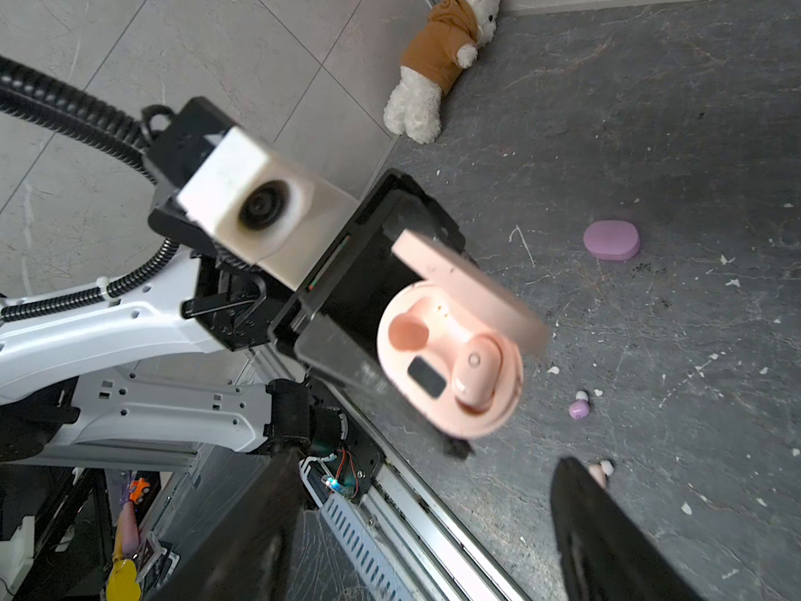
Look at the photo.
**Question:** If the robot moves its gripper to the left, does the gripper head away from the peach earbud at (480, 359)?
**Answer:** yep

**Question:** To move the peach earbud at (480, 359) onto the spot where the peach oval charging case at (457, 329) is, which way and how far in camera left/right, up/down and forward/back? In cm, please.
**Answer:** left: 0.7 cm / up: 0.8 cm / forward: 0.9 cm

